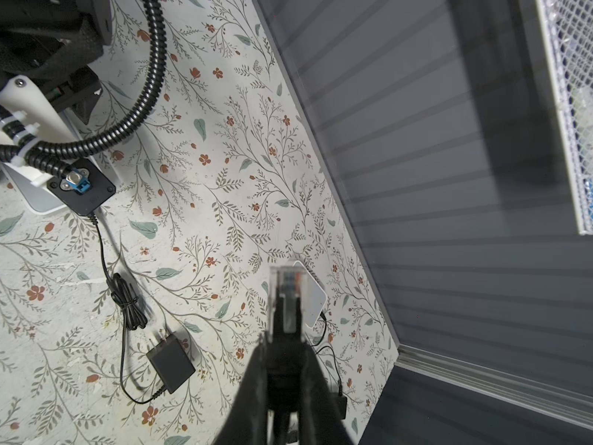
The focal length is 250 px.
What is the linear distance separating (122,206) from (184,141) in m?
0.119

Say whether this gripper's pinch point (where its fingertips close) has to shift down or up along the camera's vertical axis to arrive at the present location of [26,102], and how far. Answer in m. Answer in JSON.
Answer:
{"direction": "up", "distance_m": 0.123}

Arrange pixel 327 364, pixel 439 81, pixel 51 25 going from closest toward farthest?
pixel 51 25 → pixel 439 81 → pixel 327 364

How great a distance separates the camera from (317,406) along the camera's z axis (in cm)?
6.8

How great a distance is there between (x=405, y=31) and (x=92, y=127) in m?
0.444

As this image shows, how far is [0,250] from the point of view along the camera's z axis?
8.87 inches

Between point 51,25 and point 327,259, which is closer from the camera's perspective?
point 51,25

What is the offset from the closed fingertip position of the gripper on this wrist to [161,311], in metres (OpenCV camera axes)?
(-0.167, 0.058, 0.217)

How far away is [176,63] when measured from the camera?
354 millimetres

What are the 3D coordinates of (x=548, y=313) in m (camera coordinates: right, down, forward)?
(0.419, 0.142, 0.442)

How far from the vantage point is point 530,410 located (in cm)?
50.5

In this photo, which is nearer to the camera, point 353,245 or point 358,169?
point 358,169

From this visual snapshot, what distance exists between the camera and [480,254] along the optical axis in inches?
18.24

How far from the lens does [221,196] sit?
0.383m

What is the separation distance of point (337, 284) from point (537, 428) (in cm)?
41.7

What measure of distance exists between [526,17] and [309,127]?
1.130 feet

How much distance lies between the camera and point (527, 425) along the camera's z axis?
48.8 centimetres

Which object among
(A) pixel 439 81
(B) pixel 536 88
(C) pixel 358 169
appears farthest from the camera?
(C) pixel 358 169

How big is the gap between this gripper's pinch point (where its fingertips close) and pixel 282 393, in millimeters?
23

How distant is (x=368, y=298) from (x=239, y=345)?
0.343m

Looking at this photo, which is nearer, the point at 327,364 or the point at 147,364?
the point at 147,364

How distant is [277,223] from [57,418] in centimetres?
34.1

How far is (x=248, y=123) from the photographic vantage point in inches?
16.80

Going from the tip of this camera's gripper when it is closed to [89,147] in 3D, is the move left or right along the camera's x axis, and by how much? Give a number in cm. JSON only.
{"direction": "left", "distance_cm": 13.6}

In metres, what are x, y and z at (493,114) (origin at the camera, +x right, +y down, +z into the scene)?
(0.275, -0.142, 0.362)

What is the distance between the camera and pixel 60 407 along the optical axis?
0.802 ft

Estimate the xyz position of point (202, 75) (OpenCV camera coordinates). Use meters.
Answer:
(-0.147, -0.214, 0.380)
